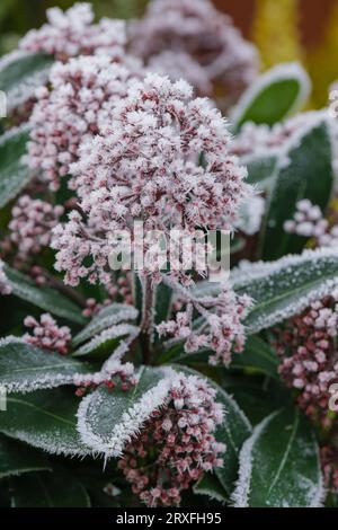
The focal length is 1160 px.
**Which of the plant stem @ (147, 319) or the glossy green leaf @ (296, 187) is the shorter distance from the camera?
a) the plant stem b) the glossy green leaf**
a

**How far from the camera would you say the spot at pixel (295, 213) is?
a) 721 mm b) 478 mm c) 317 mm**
b

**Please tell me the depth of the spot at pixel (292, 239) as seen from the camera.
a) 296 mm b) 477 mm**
b

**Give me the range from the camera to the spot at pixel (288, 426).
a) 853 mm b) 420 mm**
b

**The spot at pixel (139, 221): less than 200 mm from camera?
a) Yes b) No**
b

